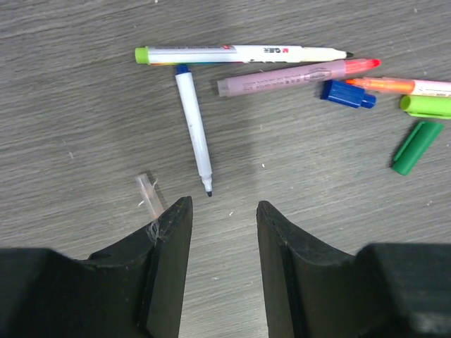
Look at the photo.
Would the little blue cap located at (337, 91) have to move leftward in the image to sit directly above or below the lime-green cap located at (433, 107)?
A: yes
B: no
=> B
To place a caption next to the lime-green cap located at (433, 107) inside the gap between the lime-green cap located at (433, 107) and the gripper, should it sit to the left or right of the lime-green cap located at (433, 107)?
A: right
B: left
=> B
If the left side of the image is trimmed away right up to the gripper, is the little blue cap located at (337, 91) removed?
A: yes
B: no
=> B
